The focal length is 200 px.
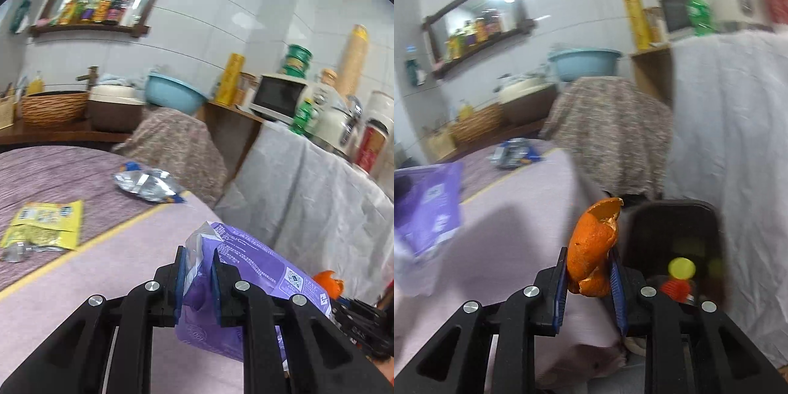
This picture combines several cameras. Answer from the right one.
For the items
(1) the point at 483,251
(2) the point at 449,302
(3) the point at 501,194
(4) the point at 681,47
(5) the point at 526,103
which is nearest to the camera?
(2) the point at 449,302

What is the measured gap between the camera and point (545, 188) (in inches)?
11.83

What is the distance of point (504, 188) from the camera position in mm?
340

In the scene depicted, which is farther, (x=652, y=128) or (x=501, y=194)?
(x=652, y=128)

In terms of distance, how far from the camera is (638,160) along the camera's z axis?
889mm

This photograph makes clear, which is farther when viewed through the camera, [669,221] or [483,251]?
[669,221]

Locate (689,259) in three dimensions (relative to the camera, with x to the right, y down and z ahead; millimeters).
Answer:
(278, 174, 501)

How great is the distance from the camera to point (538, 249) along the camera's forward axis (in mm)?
203

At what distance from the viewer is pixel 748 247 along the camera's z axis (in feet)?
0.995

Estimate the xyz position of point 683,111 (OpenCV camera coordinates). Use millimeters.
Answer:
(274, -255, 525)

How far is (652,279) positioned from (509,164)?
537 mm

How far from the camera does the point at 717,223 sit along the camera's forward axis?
34.9 cm

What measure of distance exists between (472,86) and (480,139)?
1.757 feet

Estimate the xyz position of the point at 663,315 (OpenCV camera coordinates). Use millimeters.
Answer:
(26, 42, 60)

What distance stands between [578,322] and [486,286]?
101mm

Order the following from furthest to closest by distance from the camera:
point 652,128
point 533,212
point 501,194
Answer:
1. point 652,128
2. point 501,194
3. point 533,212

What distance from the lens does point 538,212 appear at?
0.256 m

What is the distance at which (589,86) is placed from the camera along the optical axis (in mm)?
723

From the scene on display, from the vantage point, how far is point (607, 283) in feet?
0.325

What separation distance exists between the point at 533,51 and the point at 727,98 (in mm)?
1111

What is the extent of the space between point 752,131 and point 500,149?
503 millimetres

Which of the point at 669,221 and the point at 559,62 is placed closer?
the point at 669,221

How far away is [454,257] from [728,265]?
42.2cm
